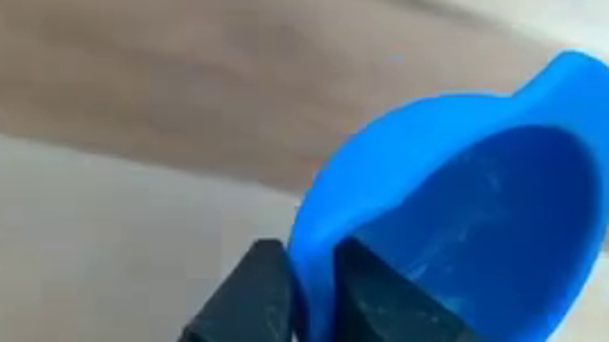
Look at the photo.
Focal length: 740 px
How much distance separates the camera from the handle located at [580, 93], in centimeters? 10
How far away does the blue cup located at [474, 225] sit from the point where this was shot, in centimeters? 13
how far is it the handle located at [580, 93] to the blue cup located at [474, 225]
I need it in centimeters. 3
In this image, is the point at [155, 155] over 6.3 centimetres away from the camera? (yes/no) Yes.
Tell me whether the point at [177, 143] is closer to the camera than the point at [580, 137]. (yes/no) No.
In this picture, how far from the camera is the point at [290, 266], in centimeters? 9
